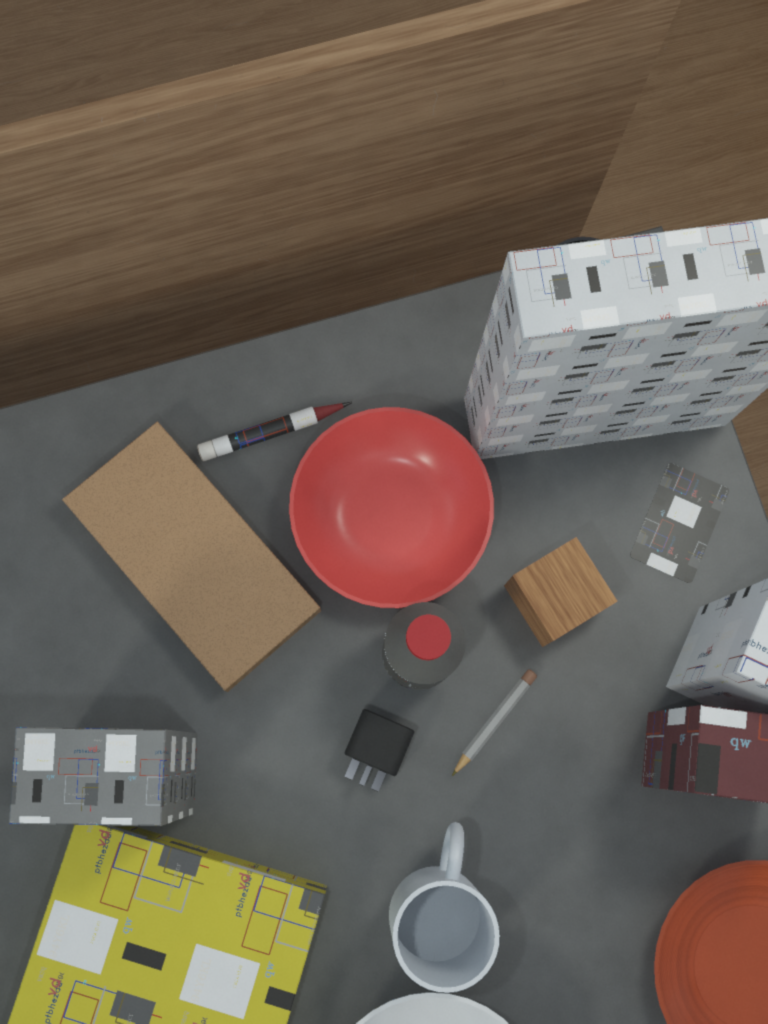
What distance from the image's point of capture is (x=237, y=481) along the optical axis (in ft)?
3.271

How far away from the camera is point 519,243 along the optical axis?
129.3 cm

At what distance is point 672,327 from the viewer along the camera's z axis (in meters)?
0.729

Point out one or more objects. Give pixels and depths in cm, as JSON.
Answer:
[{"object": "mug", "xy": [443, 923], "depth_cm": 93.1}, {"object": "marker", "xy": [266, 430], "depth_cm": 99.1}]

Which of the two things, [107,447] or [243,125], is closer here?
[243,125]

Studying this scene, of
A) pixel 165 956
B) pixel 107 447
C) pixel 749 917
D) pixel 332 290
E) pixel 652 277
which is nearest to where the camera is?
pixel 652 277

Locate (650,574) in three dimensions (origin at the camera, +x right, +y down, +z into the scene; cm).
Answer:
(21.4, 5.0, 99.0)

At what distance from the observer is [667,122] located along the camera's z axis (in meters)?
1.736

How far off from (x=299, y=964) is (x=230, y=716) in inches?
7.61

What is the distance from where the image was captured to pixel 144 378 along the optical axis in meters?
1.012

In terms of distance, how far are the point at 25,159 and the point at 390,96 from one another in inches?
10.61

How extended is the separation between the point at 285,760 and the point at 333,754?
0.037 metres

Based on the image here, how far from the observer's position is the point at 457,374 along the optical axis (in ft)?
3.340

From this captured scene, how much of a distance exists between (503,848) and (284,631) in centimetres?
23.6

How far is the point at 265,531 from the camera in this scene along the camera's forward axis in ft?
3.247

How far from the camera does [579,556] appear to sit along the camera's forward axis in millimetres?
933

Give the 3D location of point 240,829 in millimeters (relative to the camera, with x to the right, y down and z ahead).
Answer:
(-110, 243, 945)

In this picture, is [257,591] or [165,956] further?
[257,591]
